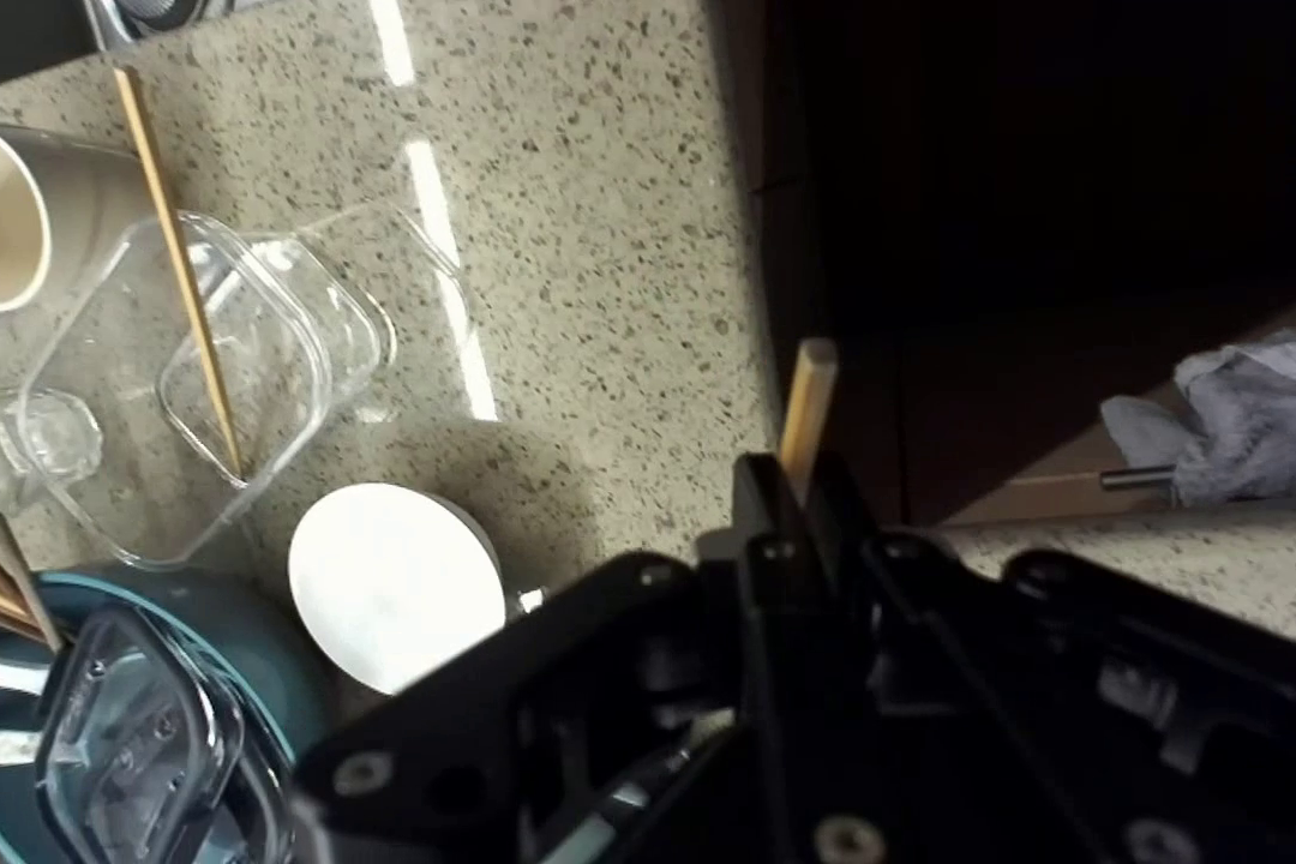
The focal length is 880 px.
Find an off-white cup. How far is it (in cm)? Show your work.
Location: (0, 223)
Edges: (0, 310), (36, 130)
Size in pixels = √((36 - 0)² + (310 - 130)²) = 184 px
Physical size ≈ 9.0 cm
Distance from the camera = focal length × physical size / size in pixels = 880 × 9.0 / 184 = 43.0 cm
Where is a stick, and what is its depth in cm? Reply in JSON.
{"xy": [138, 121], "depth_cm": 36.2}
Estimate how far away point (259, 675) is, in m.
0.473
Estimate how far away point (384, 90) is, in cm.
44.7
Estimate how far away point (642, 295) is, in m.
0.445
